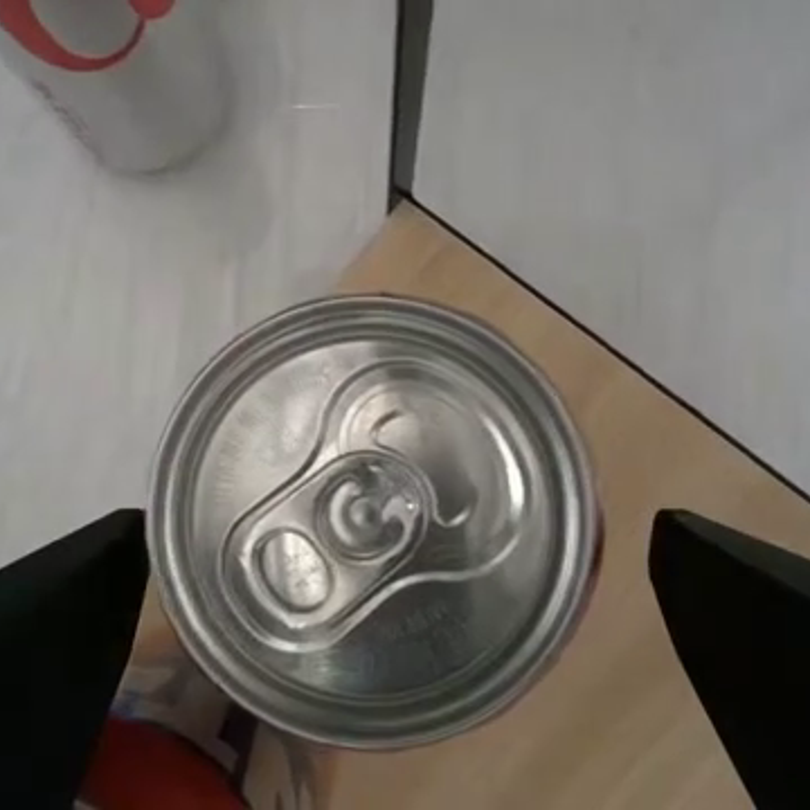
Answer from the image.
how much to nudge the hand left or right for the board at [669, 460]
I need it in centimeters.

For the fingers to line up with the board at [669, 460], the hand should shift 8 centimeters right.

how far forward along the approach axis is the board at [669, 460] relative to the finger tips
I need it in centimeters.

Along the tool axis, the board at [669, 460] sits beyond the tool tip by 8 centimeters.

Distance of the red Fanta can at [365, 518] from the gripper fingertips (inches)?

Distance from the claw tips to the red Fanta can at [365, 518] is estimated at 1 inch.

